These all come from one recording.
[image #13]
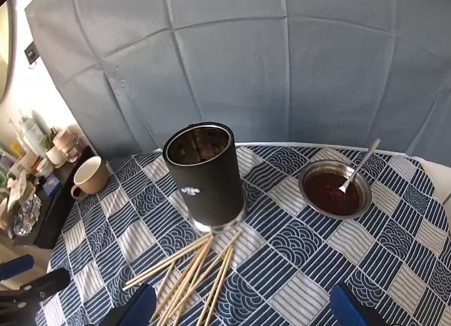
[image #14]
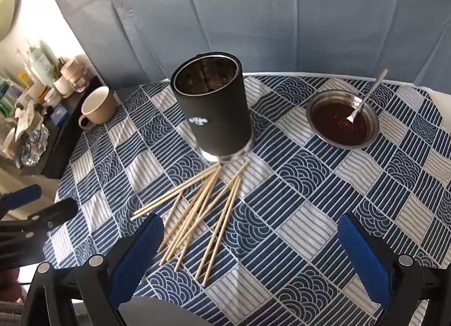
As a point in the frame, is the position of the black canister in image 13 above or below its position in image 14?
below
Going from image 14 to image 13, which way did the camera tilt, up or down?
up
